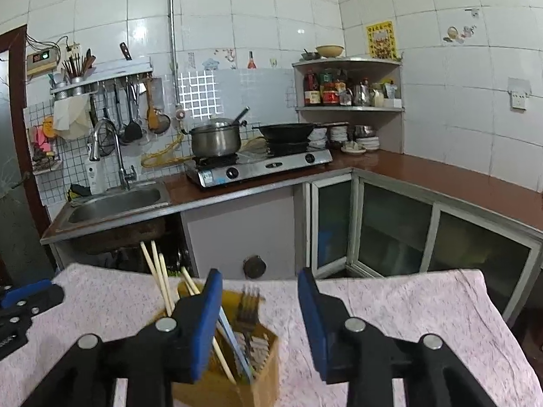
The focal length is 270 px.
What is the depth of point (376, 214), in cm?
133.5
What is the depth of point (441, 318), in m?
0.366
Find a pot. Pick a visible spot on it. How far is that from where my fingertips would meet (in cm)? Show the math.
Where the fingertips would meet: at (259, 278), depth: about 12.9 cm
Pot: at (217, 138), depth: about 119.5 cm
Ahead = object depth - fingertip depth = 119.5 - 12.9 = 106.6 cm
Right of the fingertips: about -18.6 cm
Down from the fingertips: about -34.4 cm
Straight-line distance = sqrt(ahead^2 + right^2 + down^2) = sqrt(106.6^2 + (-18.6)^2 + (-34.4)^2) = 113.5 cm
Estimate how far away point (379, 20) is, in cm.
141.4
